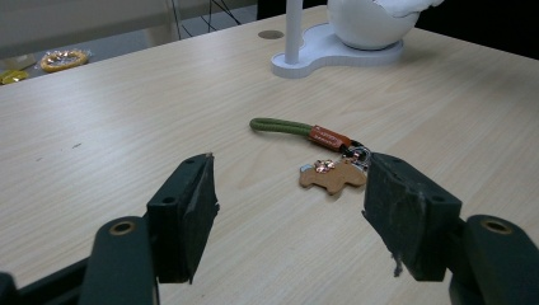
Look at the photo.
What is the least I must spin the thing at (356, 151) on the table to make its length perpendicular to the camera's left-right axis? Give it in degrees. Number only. 64
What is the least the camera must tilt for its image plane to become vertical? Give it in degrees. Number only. 42
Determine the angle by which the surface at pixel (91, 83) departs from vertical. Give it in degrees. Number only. 90
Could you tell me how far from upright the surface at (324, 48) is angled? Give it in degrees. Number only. 90
